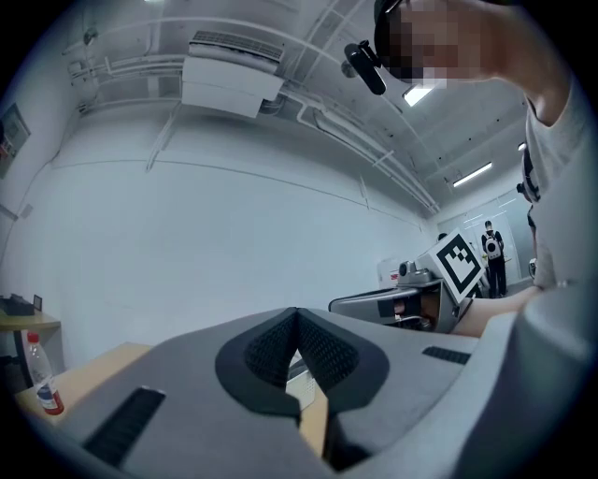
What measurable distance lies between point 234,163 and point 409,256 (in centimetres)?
324.9

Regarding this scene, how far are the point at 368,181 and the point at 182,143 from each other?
9.354 feet

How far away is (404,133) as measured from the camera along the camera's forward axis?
2231mm

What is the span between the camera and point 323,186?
5.600 ft

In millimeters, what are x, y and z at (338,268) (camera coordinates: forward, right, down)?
(1415, 419, 315)

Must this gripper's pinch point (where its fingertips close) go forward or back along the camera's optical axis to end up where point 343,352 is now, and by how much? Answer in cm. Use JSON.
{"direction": "back", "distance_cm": 4.8}

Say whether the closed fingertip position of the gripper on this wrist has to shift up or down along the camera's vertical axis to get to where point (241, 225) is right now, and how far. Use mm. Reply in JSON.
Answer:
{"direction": "up", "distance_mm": 156}

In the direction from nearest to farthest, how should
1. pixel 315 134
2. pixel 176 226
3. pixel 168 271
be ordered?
pixel 168 271 → pixel 176 226 → pixel 315 134

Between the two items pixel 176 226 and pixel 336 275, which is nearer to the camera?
pixel 176 226

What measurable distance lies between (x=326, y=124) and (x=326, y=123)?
0.02m

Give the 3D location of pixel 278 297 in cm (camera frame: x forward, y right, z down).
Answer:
(105.0, -15.1, 46.4)

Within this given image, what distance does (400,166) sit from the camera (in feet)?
6.57

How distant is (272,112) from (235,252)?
176.3 cm

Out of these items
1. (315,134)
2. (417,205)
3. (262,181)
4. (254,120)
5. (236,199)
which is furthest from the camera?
(417,205)

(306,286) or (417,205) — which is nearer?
(306,286)

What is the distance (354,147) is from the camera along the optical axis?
5.561ft

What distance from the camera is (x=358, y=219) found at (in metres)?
1.84

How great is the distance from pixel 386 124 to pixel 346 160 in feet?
4.41

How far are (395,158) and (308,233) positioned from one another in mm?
2031

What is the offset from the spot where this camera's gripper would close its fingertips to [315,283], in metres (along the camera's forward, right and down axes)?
(1.129, 0.147, 0.357)

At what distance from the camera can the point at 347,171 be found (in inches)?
83.52

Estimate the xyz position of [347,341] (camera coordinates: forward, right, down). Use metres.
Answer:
(0.062, 0.026, 0.054)

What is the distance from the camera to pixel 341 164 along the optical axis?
6.983ft

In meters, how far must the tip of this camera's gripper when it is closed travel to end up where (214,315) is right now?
1.01

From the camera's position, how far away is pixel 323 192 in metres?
1.67

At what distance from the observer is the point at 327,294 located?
4.146 feet

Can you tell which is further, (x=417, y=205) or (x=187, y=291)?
(x=417, y=205)
